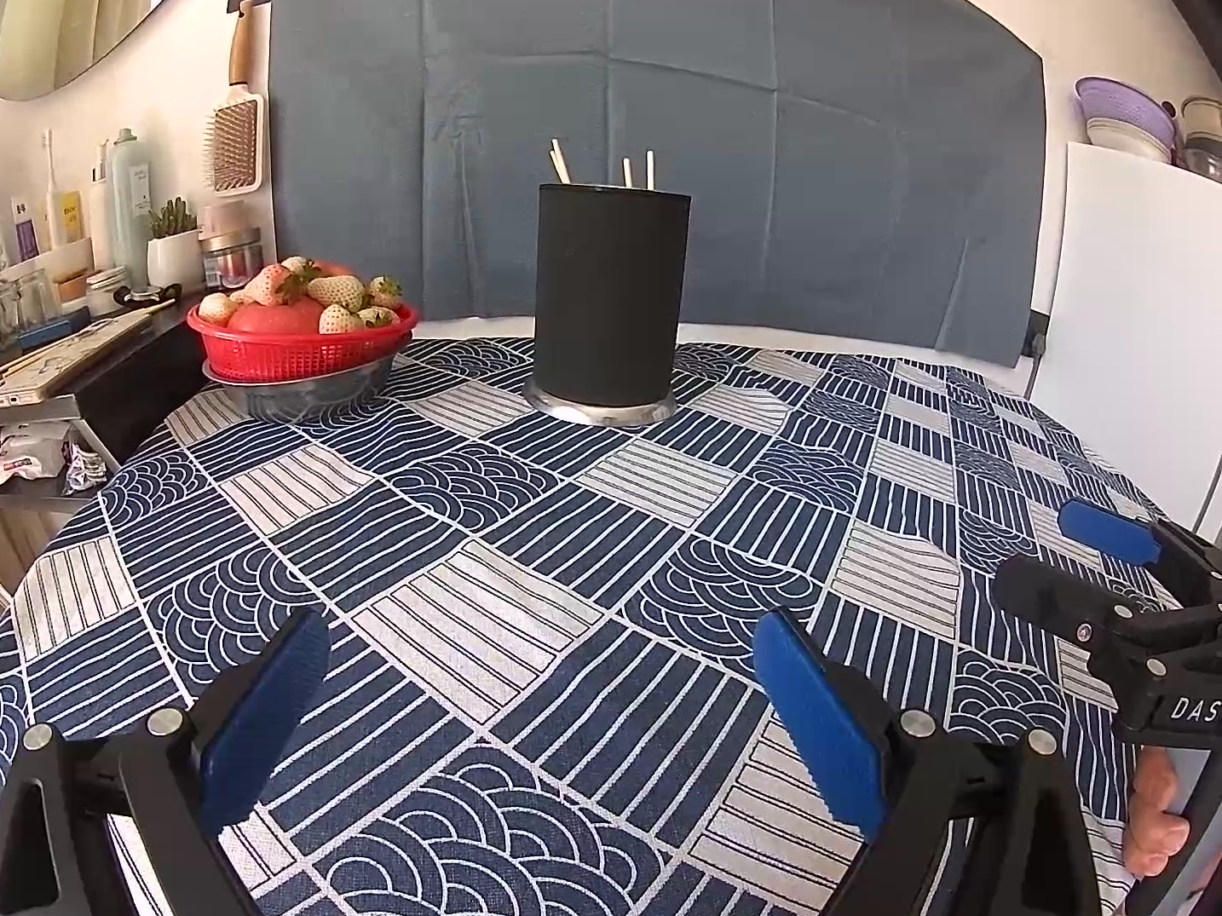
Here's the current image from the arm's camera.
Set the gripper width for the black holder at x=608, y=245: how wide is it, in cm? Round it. 10 centimetres.
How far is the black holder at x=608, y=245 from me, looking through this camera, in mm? 305 millimetres.
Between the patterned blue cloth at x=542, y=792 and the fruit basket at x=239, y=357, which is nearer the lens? The patterned blue cloth.
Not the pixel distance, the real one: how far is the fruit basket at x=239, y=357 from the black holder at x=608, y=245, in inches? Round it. 10 inches.
